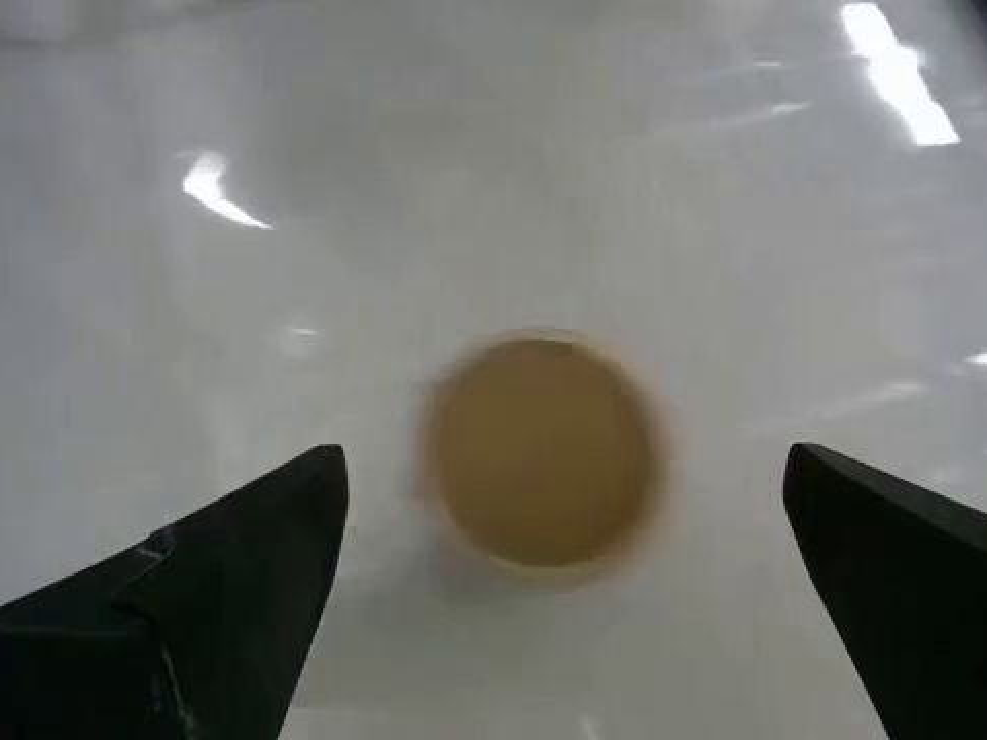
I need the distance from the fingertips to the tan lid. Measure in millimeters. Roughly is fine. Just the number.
42
